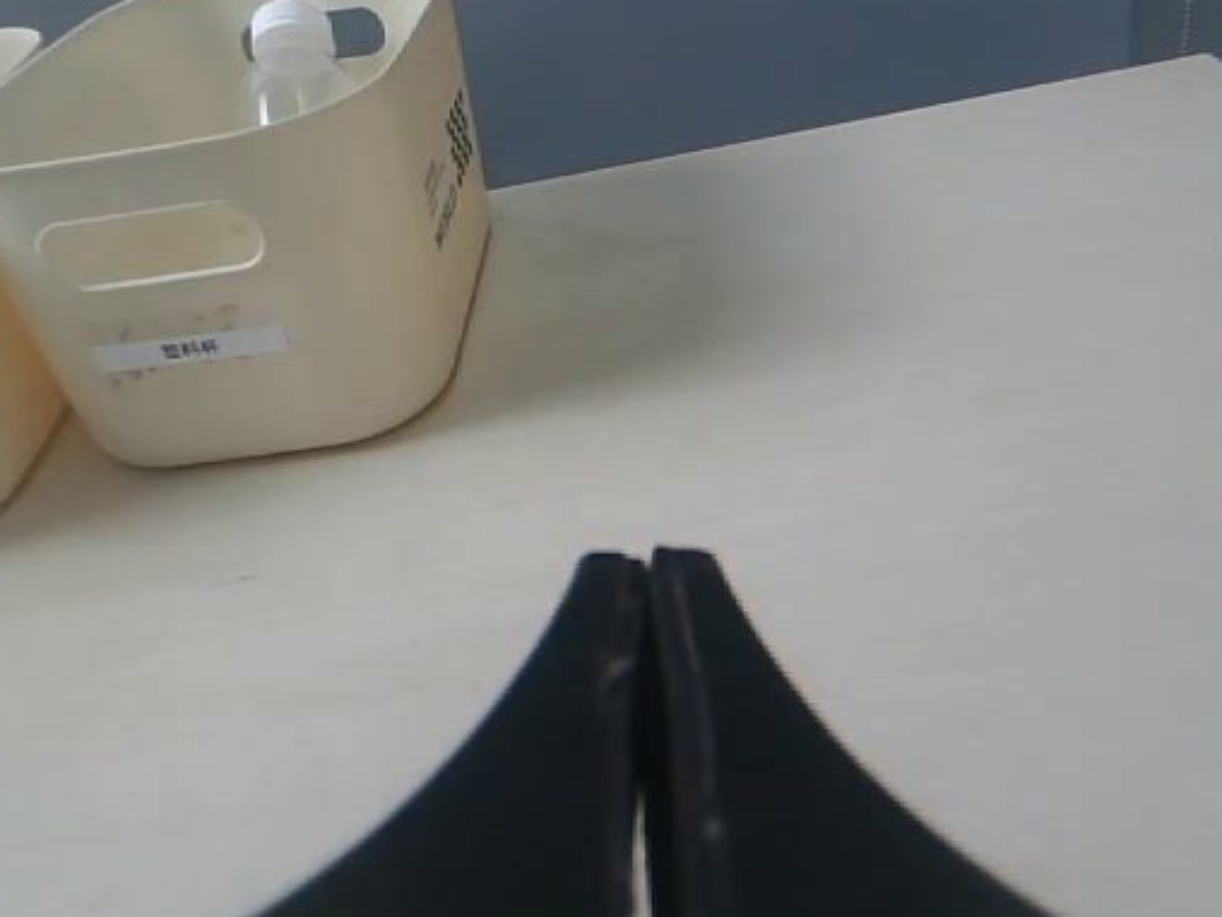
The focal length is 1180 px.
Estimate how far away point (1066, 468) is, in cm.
40.9
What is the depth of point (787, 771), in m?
0.08
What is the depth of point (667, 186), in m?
0.66
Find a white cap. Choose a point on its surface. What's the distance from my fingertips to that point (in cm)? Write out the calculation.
Where the fingertips would meet: pixel (650, 633), depth ≈ 12.0 cm
White cap: pixel (282, 25), depth ≈ 60.4 cm
Forward = object depth − fingertip depth = 60.4 − 12.0 = 48.4 cm
Right of the fingertips ≈ -18.9 cm
Down from the fingertips ≈ -18.0 cm
Total distance = √(forward² + right² + down²) = √(48.4² + (-18.9)² + (-18.0)²) = 55.0 cm
